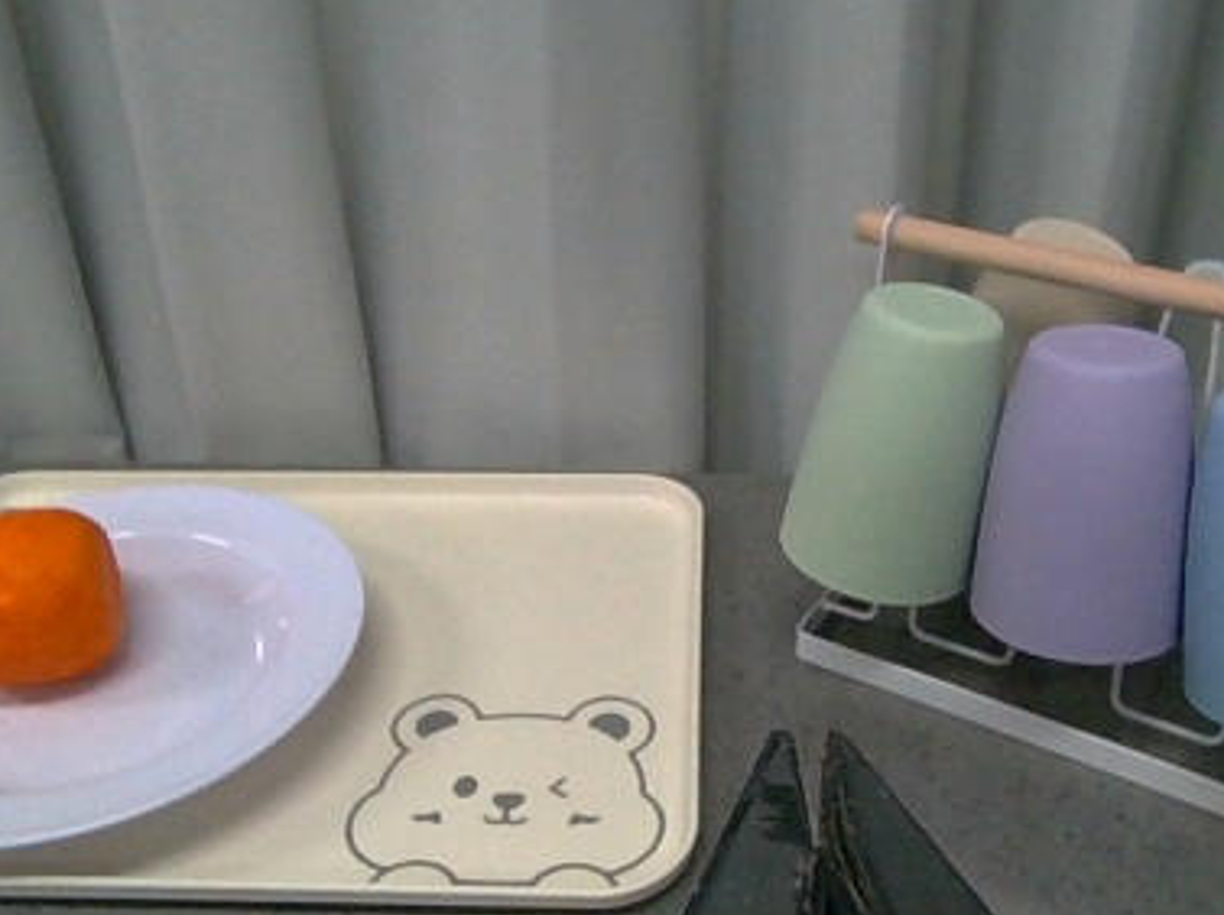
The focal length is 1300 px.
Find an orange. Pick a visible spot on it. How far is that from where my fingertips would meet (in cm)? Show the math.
Where the fingertips would meet: pixel (768, 767), depth ≈ 10.0 cm
Orange: pixel (21, 588), depth ≈ 49.3 cm
Forward = object depth - fingertip depth = 49.3 - 10.0 = 39.3 cm
Right of the fingertips ≈ -25.6 cm
Down from the fingertips ≈ 2.0 cm
Straight-line distance = √(forward² + right² + down²) = √(39.3² + (-25.6)² + 2.0²) = 46.9 cm
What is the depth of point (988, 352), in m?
0.456
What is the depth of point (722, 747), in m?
0.507
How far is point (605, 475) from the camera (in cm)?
67.3
